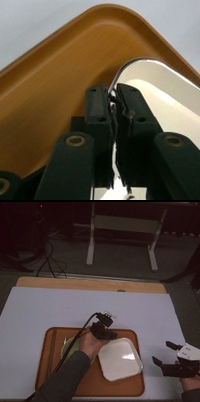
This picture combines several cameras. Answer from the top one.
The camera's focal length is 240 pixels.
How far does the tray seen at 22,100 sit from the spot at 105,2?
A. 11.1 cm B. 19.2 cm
A. 11.1 cm
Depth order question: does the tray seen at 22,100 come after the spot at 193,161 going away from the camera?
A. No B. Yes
B. Yes
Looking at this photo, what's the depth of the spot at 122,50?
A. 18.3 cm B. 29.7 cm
A. 18.3 cm
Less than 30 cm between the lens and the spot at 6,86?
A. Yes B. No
A. Yes
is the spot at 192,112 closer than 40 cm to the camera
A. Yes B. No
A. Yes
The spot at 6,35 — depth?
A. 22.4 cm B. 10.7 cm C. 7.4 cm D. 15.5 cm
D. 15.5 cm
